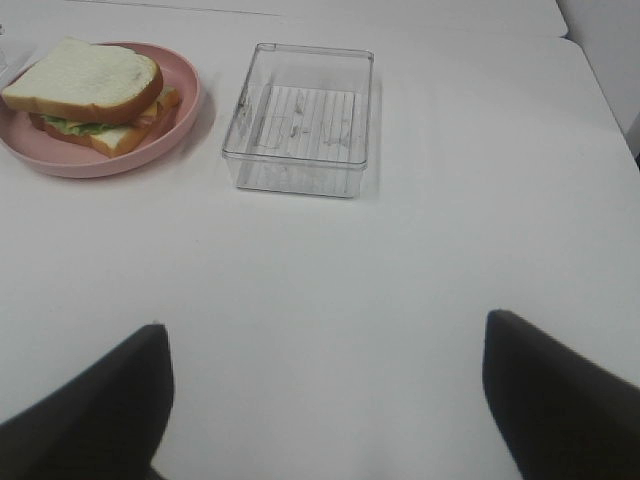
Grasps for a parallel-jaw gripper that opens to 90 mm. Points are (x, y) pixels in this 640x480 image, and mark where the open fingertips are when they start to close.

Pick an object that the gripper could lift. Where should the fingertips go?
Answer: [[230, 112], [262, 115]]

